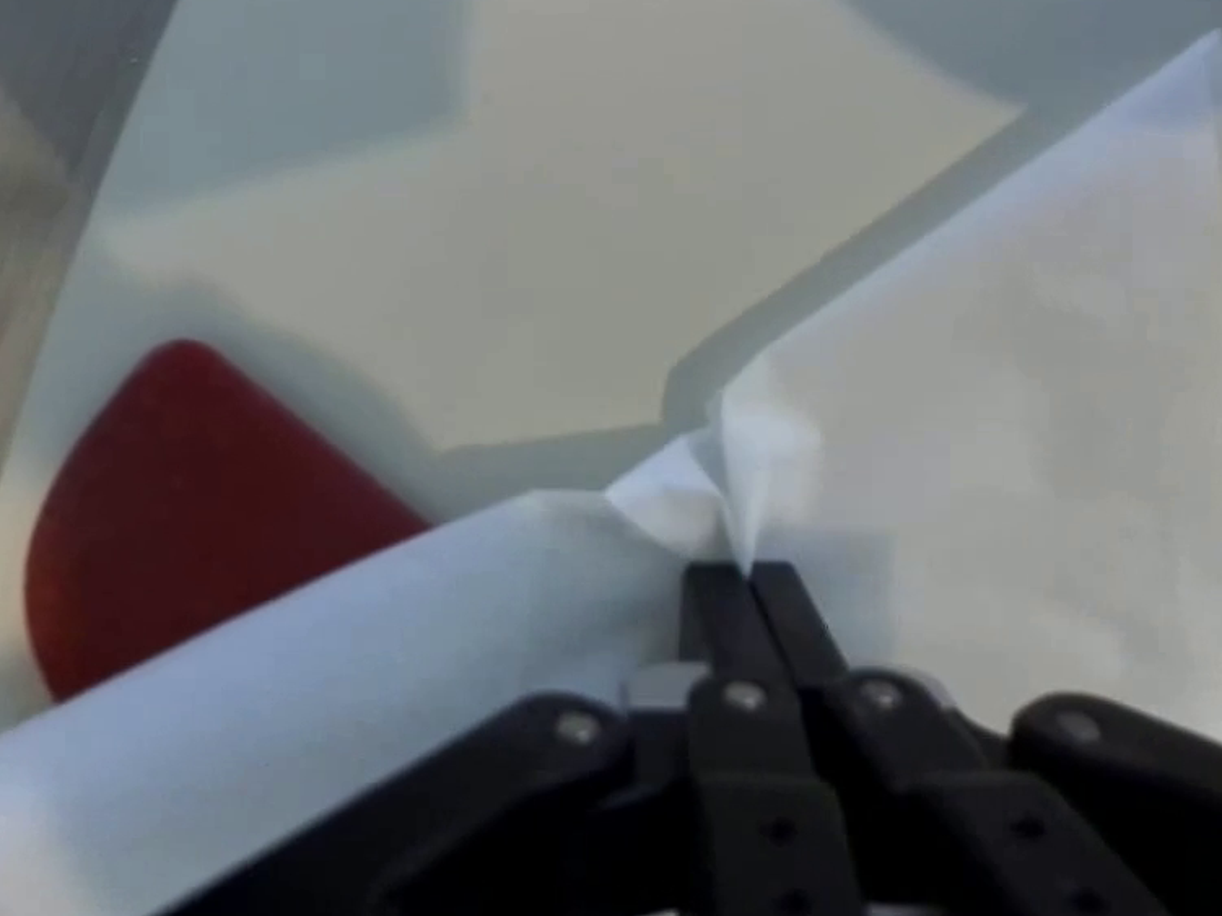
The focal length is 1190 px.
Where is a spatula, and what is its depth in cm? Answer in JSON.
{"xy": [200, 519], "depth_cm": 17.0}
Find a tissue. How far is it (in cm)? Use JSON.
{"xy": [409, 671], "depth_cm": 16.6}
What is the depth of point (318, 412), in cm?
18.0
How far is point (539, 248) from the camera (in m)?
0.173
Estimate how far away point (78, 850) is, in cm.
16.5
